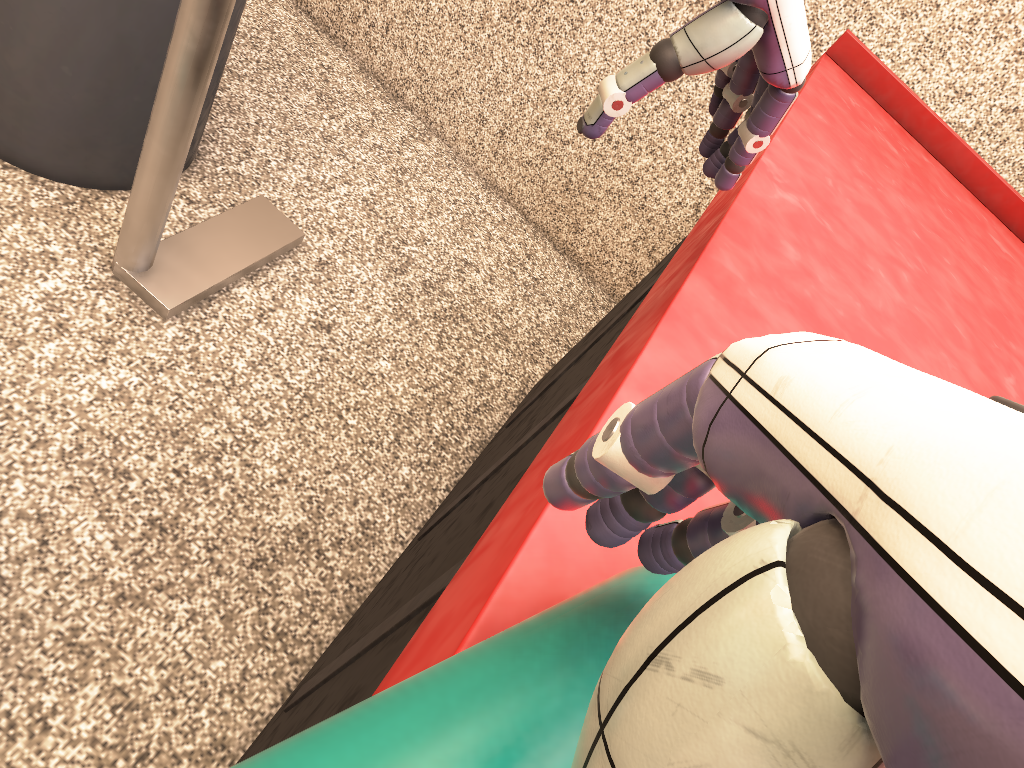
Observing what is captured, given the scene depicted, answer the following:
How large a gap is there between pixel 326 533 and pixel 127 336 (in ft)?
1.489

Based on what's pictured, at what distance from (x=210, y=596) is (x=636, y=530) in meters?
0.991

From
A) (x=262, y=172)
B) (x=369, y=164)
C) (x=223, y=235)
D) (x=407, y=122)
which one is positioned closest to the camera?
(x=223, y=235)

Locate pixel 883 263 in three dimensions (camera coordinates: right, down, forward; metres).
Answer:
(0.350, -0.113, 0.692)

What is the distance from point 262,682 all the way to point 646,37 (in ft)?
4.932

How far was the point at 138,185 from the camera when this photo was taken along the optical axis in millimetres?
1102

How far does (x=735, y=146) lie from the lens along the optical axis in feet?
1.546

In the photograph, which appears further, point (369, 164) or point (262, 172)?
point (369, 164)

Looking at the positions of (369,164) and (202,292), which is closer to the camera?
(202,292)

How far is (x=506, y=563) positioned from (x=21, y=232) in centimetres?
125.3

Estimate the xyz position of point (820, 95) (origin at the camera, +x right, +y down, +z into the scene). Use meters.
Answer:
(0.391, -0.365, 0.930)

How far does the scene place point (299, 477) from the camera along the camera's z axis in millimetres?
1217

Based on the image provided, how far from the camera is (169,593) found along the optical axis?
1.012m

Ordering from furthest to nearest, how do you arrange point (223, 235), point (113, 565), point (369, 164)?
point (369, 164)
point (223, 235)
point (113, 565)

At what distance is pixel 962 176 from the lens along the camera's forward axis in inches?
43.30

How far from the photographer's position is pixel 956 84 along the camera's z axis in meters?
1.457

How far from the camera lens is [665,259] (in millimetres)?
1320

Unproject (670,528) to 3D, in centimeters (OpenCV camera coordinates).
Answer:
(4.3, 4.0, 20.1)

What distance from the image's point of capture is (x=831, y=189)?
73.2 cm

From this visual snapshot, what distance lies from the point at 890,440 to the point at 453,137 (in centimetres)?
204.0

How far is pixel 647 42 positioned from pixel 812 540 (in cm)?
178.9

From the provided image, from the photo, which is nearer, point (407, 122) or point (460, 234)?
point (460, 234)

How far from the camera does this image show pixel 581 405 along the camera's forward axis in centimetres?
42.0
